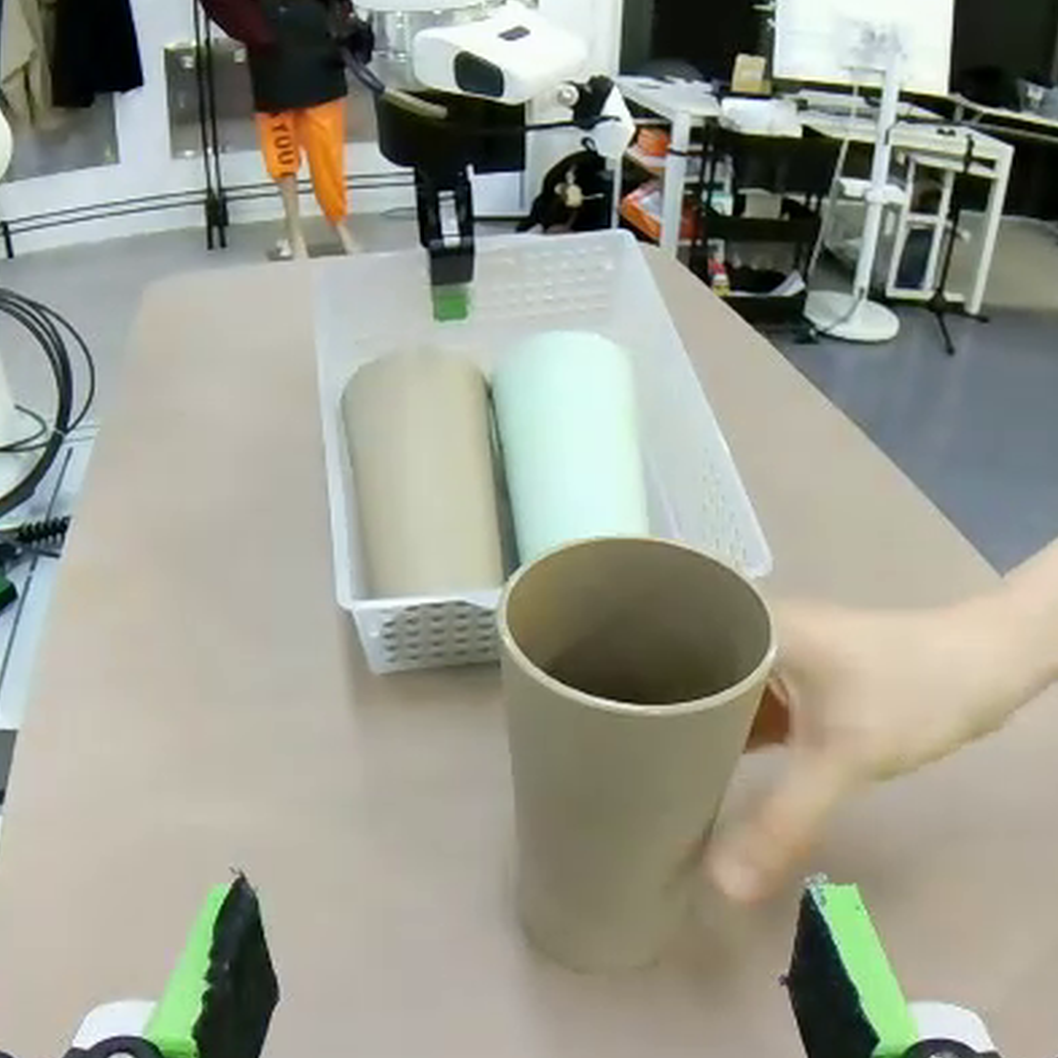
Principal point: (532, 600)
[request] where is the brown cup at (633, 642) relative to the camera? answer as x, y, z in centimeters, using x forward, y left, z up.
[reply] 35.4, -3.7, -1.0
